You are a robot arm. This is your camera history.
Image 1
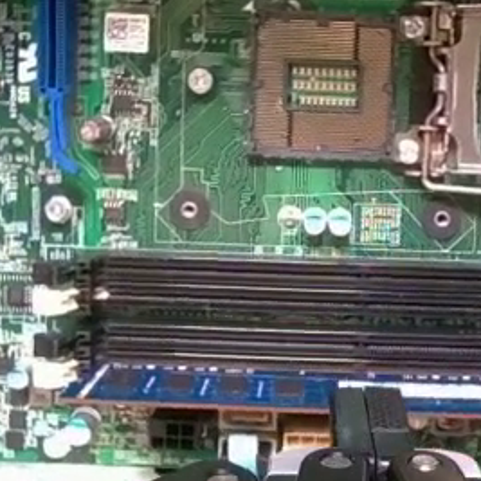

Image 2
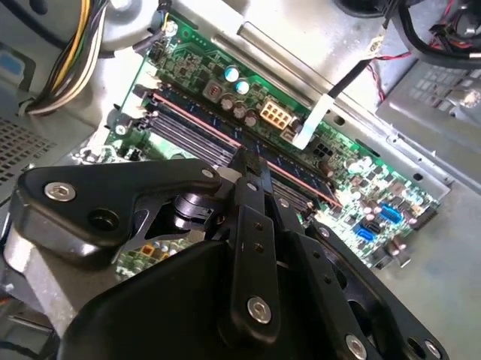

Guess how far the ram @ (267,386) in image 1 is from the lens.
198 millimetres.

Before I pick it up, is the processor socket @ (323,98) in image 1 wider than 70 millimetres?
no

